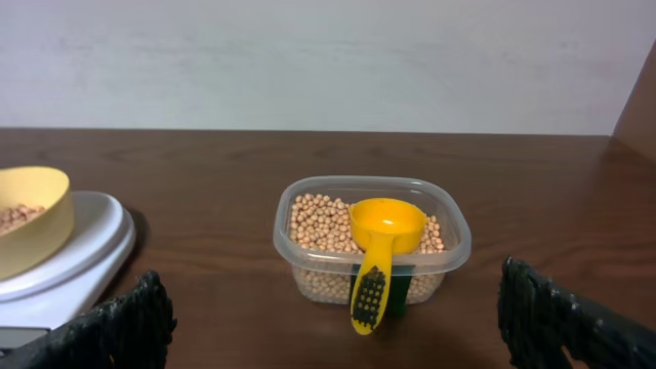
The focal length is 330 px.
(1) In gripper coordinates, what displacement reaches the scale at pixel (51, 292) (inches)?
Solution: Left: 8.8 inches, down: 4.8 inches and forward: 5.2 inches
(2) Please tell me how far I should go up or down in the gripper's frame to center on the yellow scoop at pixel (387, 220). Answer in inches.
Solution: Down: 3.4 inches
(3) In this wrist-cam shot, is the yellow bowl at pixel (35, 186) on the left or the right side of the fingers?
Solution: Left
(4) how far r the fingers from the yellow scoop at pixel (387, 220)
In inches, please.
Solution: Roughly 8.5 inches
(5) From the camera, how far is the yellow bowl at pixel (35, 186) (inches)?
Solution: Roughly 12.4 inches
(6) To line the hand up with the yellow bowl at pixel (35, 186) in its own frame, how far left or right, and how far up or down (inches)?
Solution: Left: 10.9 inches and down: 2.5 inches
